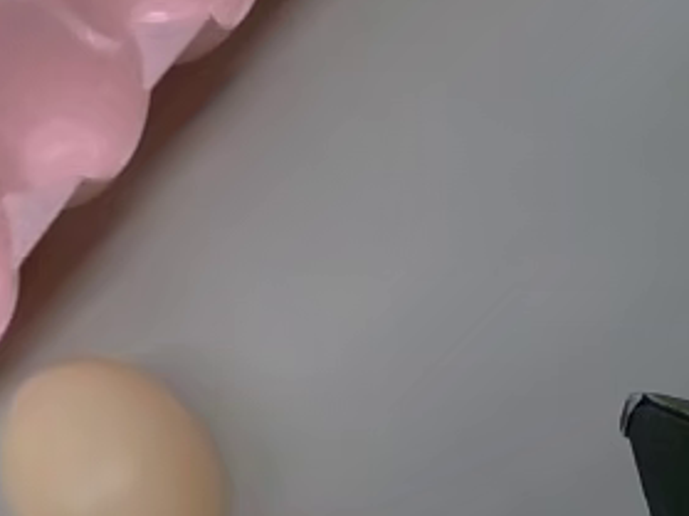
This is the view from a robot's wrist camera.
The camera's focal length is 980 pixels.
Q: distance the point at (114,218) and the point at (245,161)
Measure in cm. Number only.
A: 3.3
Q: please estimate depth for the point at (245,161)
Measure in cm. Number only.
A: 23.1
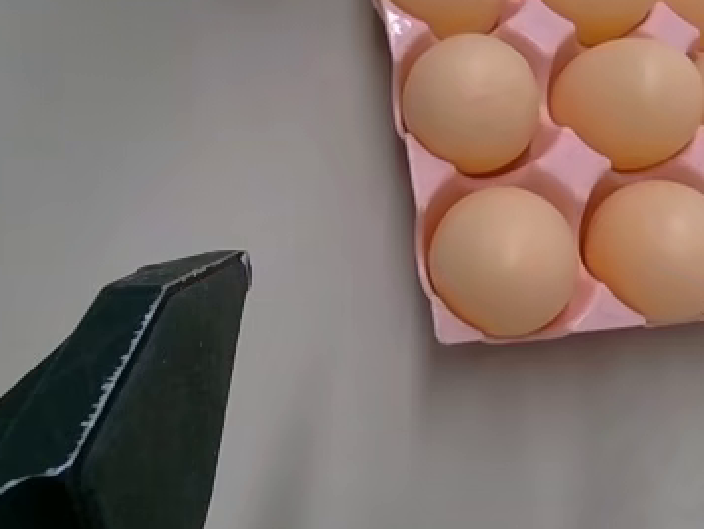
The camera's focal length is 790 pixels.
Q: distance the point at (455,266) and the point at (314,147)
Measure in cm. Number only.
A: 7.1
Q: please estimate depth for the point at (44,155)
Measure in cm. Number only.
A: 22.7
